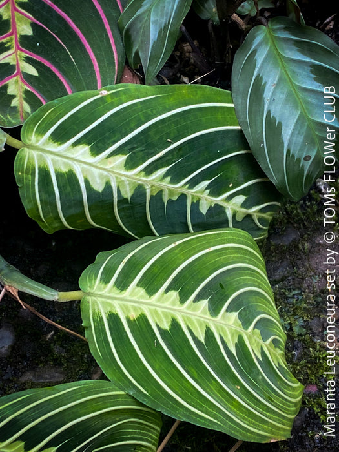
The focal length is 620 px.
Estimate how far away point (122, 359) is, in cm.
27.1
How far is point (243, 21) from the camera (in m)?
0.327
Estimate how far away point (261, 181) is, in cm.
29.0
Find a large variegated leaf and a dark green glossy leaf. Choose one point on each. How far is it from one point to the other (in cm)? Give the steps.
Large variegated leaf: pixel (143, 164), depth: about 27.7 cm
Dark green glossy leaf: pixel (194, 332), depth: about 26.7 cm
Offset across the image: about 7.7 cm
Depth offset = 27.7 - 26.7 = 1.0 cm
Straight-line distance = sqrt(offset across the image^2 + depth offset^2) = sqrt(7.7^2 + 1.0^2) = 7.8 cm
